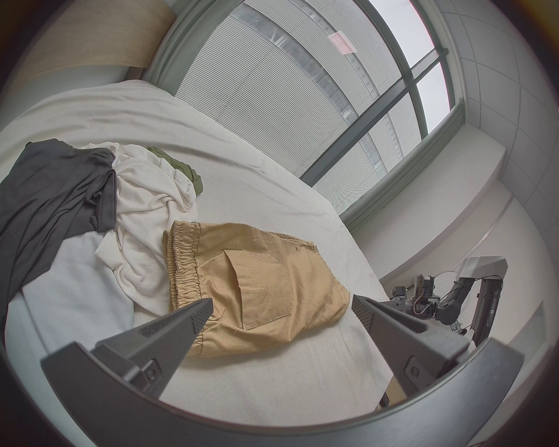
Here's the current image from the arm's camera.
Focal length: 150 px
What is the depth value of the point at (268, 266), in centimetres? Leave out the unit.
27.4
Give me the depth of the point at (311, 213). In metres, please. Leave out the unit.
0.818
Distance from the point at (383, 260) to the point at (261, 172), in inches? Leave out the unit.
73.3
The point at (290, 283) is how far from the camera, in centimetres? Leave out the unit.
29.7
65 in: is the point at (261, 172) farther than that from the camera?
Nope
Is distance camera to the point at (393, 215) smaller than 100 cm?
Nope
